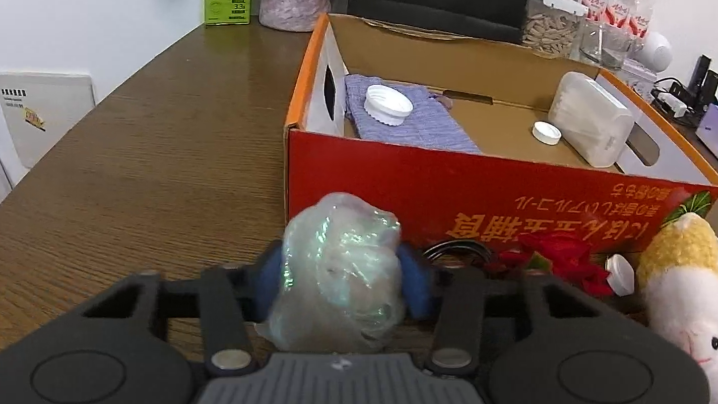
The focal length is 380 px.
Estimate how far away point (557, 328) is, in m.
0.06
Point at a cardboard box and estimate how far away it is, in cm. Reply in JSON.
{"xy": [523, 186], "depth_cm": 17.5}
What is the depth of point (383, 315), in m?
0.12
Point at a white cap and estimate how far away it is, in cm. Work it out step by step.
Pixel: (389, 107)
Edges: (366, 93), (406, 116)
Apparent size = √((406 - 366)² + (116 - 93)²) = 46 px
Actual size ≈ 3.9 cm
Distance from the camera = focal length · actual size / apparent size = 380 · 3.9 / 46 = 32.2 cm
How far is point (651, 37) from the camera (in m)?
0.52
